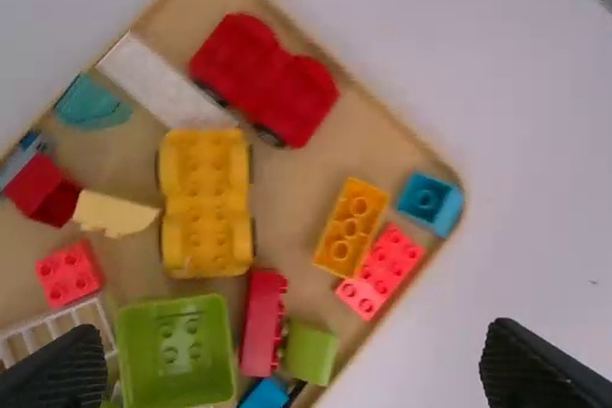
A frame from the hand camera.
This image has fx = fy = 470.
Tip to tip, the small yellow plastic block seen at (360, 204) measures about 6.4 centimeters.
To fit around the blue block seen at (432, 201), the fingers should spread 4.3 centimeters.
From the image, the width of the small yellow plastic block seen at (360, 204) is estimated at 3.1 centimeters.
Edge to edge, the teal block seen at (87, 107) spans 3.8 centimeters.
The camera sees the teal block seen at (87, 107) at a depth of 29.5 centimeters.
